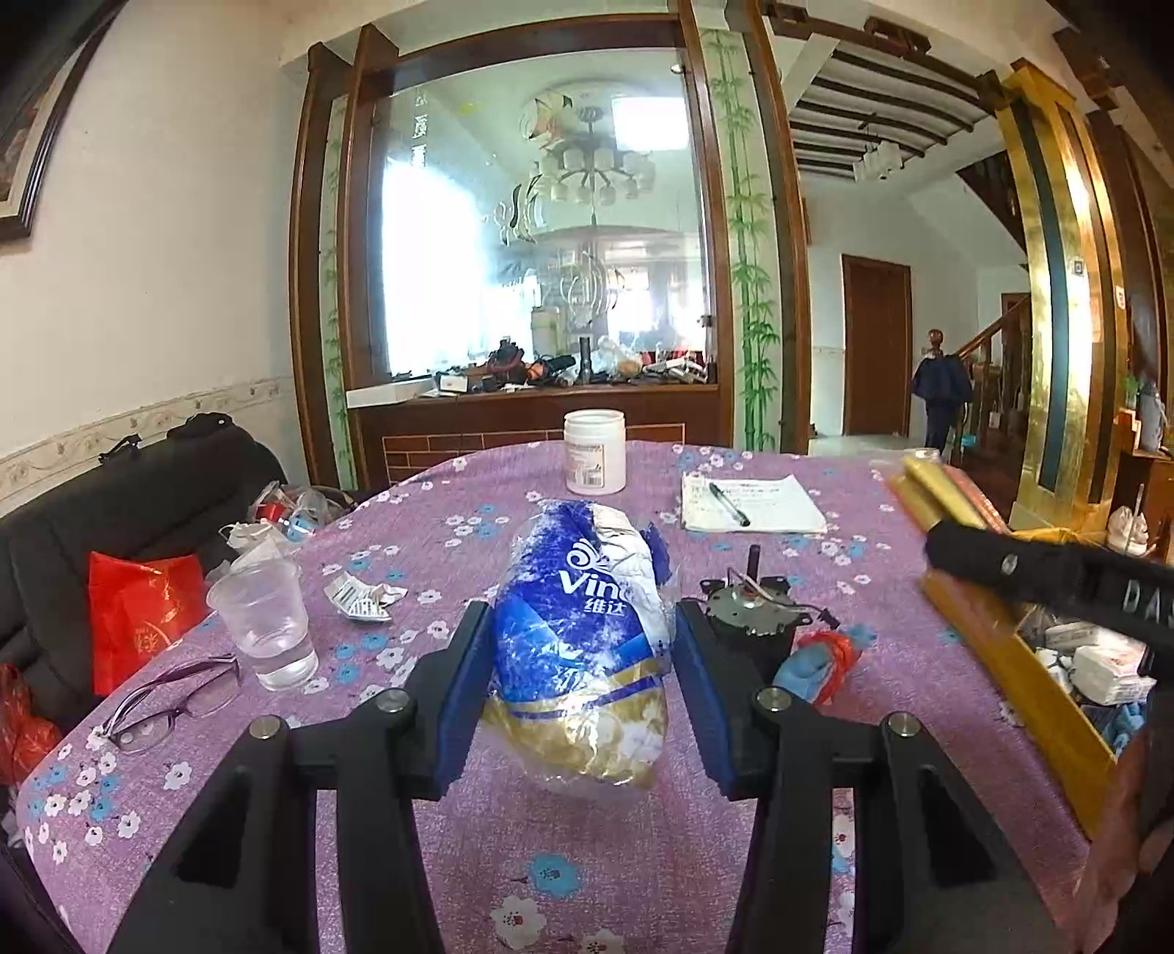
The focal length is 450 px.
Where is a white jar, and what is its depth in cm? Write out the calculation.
Position in the image: (593, 435)
Edge pixels: (564, 452), (625, 452)
Size in pixels = 625 − 564 = 61 px
Real size ≈ 8.4 cm
Distance from the camera = focal length × real size / size in pixels = 450 × 8.4 / 61 = 62.0 cm
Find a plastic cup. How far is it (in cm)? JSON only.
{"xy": [258, 604], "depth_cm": 23.4}
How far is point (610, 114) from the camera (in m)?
1.140
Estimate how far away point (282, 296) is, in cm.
143.4
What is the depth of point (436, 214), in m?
1.355
